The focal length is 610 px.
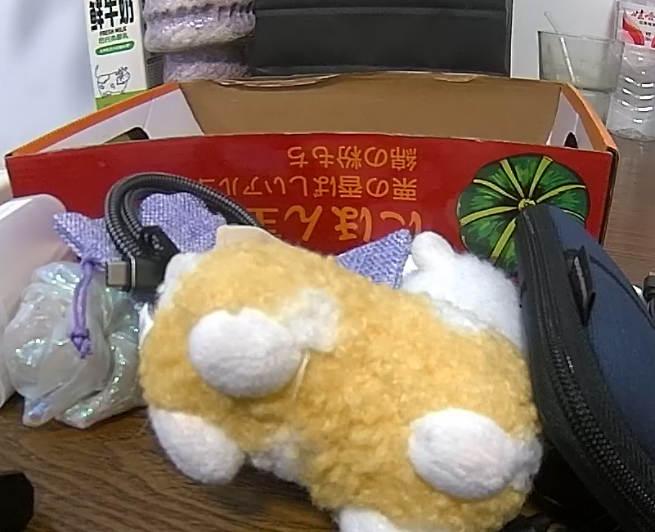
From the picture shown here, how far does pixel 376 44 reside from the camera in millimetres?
573

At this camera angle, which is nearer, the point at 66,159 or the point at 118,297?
the point at 118,297

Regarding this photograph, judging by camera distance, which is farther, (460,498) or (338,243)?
(338,243)

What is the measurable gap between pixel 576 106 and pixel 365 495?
332 mm

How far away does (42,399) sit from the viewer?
0.638 ft

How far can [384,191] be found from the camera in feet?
0.90

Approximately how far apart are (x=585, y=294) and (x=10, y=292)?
0.668 ft

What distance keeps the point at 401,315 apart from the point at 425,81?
15.08 inches

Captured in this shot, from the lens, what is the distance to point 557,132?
432 mm

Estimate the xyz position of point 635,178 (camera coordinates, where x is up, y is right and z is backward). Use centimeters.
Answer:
(8.1, 24.3, -44.6)

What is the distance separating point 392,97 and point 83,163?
0.26m

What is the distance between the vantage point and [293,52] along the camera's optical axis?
0.60 meters

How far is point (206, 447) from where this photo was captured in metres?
0.13

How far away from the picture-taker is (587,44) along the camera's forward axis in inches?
21.83

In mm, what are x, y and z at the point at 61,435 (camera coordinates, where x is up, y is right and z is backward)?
(-57, -99, -202)

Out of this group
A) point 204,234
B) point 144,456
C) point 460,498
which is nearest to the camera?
point 460,498

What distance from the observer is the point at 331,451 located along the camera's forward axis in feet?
0.41

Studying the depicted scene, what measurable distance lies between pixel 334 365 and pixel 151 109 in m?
0.40

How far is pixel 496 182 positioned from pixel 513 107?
0.24 metres

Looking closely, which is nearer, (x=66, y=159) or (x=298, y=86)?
(x=66, y=159)

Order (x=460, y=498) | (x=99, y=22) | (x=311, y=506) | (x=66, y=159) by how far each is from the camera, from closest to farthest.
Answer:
(x=460, y=498)
(x=311, y=506)
(x=66, y=159)
(x=99, y=22)

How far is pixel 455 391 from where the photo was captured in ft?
0.39

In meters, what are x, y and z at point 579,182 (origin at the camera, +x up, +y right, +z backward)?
(0.040, 0.108, -0.251)
